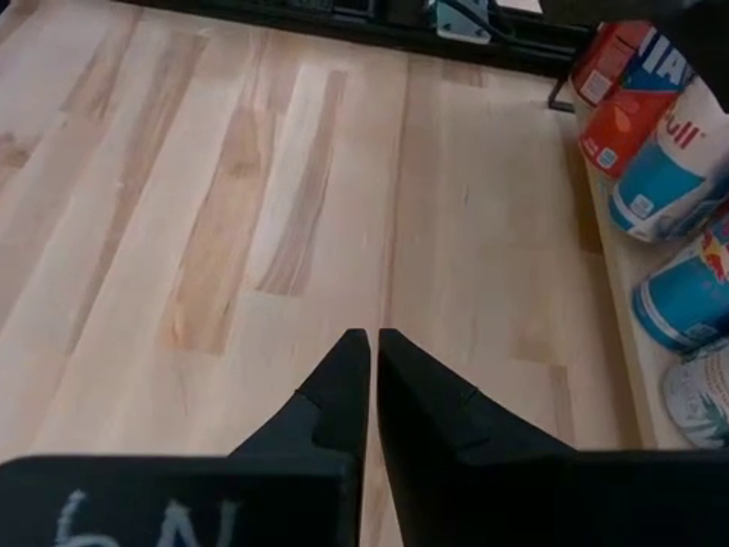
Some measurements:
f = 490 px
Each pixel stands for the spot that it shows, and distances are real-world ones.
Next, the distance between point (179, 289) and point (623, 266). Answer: 287 millimetres.
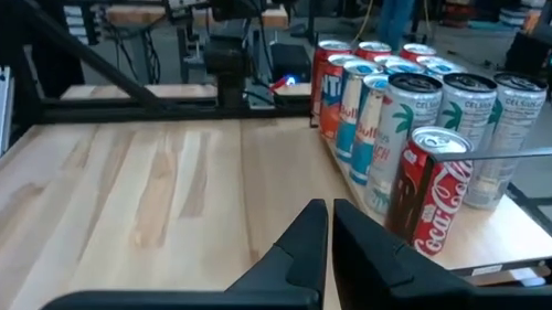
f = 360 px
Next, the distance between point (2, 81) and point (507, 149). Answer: 761 millimetres.
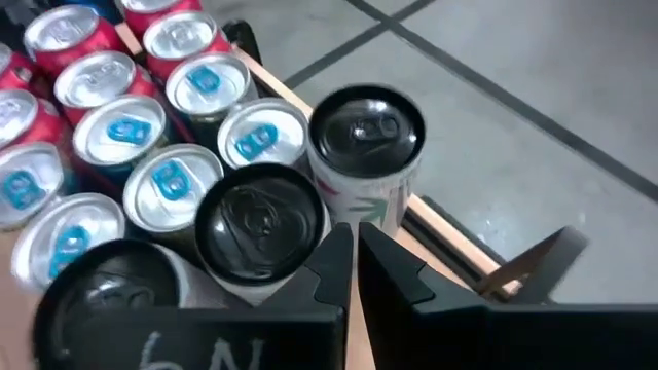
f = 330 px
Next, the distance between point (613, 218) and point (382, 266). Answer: 1516 millimetres.
